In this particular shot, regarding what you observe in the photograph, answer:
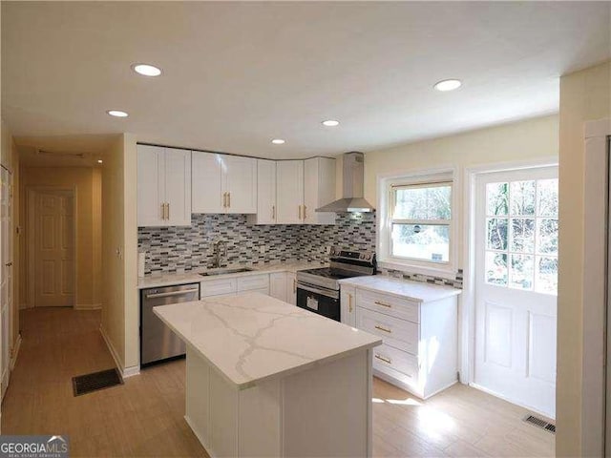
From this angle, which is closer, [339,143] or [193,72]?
[193,72]

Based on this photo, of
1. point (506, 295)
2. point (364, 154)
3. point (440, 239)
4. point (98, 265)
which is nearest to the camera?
point (506, 295)

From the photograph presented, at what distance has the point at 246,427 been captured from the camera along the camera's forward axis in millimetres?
1842

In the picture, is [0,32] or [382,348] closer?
[0,32]

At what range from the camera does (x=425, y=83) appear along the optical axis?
198cm

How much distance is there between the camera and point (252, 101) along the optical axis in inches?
90.5

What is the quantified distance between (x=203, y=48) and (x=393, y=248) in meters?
2.99

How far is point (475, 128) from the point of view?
2959 mm

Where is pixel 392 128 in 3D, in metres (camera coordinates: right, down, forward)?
(0.75, -0.87, 2.98)

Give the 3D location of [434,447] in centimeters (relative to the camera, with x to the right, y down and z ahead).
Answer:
(86, 146, 231)

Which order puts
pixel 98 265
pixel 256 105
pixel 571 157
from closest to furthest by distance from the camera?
pixel 571 157, pixel 256 105, pixel 98 265

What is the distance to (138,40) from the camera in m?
1.51

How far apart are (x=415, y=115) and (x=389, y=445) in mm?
2345

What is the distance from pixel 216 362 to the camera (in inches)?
59.2

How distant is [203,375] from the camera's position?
2318 mm

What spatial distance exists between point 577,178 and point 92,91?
2.79 meters

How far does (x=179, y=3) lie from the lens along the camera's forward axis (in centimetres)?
124

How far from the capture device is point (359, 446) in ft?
5.96

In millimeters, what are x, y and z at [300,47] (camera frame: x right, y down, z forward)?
(-24, -821, 1562)

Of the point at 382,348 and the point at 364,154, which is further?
the point at 364,154

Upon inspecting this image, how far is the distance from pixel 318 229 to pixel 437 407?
107 inches

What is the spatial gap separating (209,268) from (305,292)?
4.33 ft

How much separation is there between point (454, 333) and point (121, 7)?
334 centimetres
